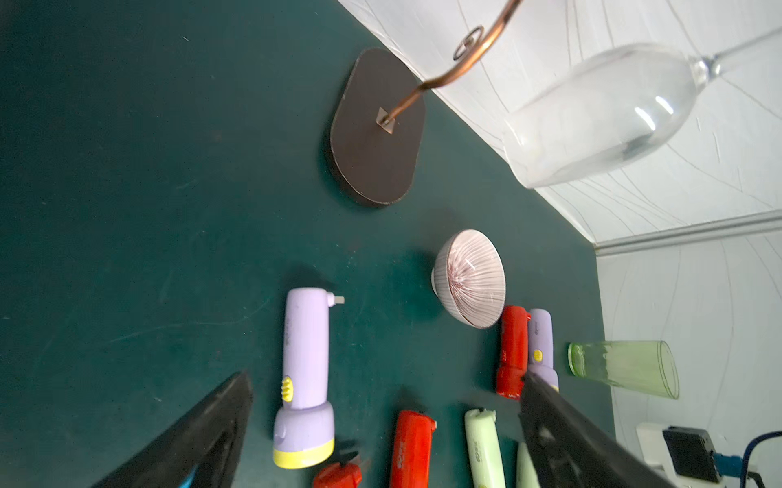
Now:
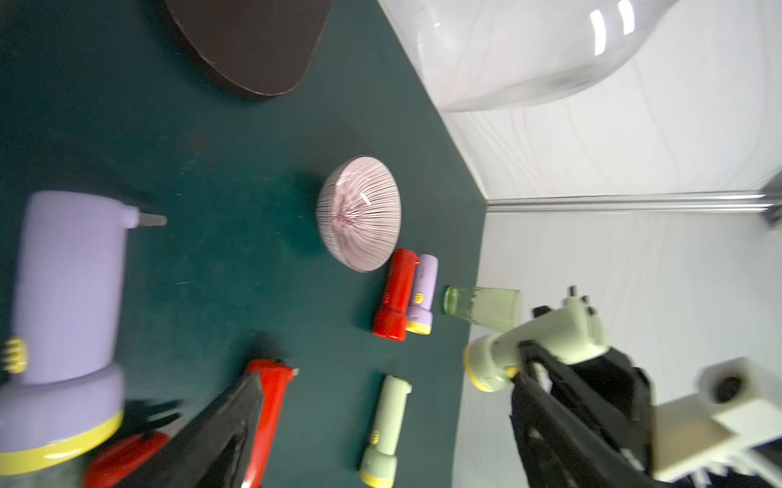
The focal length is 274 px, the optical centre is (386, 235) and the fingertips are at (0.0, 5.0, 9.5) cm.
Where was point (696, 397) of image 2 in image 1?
out of view
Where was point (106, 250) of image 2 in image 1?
[322, 322]
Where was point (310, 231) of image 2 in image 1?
[429, 296]
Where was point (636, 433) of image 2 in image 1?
out of view
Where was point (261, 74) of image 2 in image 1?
[386, 189]
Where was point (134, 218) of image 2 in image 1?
[332, 300]
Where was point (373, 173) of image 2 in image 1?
[473, 241]
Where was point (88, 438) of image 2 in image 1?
[321, 451]
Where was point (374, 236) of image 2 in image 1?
[483, 295]
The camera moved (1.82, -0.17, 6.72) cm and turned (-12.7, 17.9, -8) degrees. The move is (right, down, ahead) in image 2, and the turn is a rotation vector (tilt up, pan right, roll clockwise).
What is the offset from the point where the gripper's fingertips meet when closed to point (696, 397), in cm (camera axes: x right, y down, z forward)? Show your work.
Same point in image 1: out of view, so can't triangulate
Depth ≈ 19.6 cm
Right of the camera ≈ 22.2 cm
Down from the camera ≈ 10.9 cm
From the fingertips = (right, down, depth) − fingertips = (22.2, 10.9, 19.6) − (0.0, 5.0, 9.5) = (22.2, 5.9, 10.1) cm
Between the fingers? no
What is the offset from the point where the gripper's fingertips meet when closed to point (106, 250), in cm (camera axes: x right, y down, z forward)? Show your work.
Same point in image 1: (322, 322)
Lens distortion: small
With the camera's turn undone = (322, 322) rotated by (12.7, -17.9, 8) degrees = (217, 249)
Shift in x = 217 − 106 = 111 px
Pixels from centre = 217 − 386 = -169 px
Depth = (focal length × move right − pixels from centre × move ahead) ÷ shift = (274 × 1.82 − (-169) × 6.72) ÷ 111 = (498.68 − (-1135.68)) ÷ 111 = 1634.36 ÷ 111 = 14.7 cm
Right of the camera = (x − centre x) × depth ÷ focal length = (106 − 386) × 14.7 ÷ 274 = -15.0 cm
Down from the camera = (y − centre y) × depth ÷ focal length = (250 − 235) × 14.7 ÷ 274 = 0.8 cm
From the fingertips = (right, down, depth) − fingertips = (-15.0, 0.8, 14.7) − (0.0, 5.0, 9.5) = (-15.0, -4.2, 5.2) cm
Between the fingers? no
